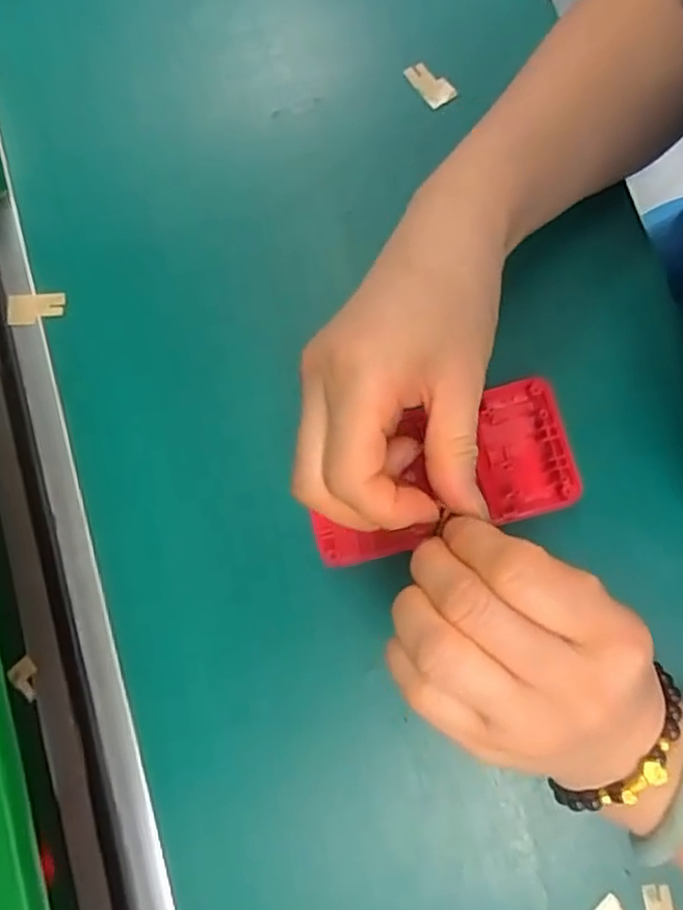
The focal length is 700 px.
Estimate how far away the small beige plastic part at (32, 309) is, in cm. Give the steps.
Edges: (6, 310), (65, 308)
True size ≈ 3.0 cm
Size in pixels = √((65 − 6)² + (310 − 308)²) = 59 px
Distance = focal length × true size / size in pixels = 700 × 3.0 / 59 = 35.6 cm
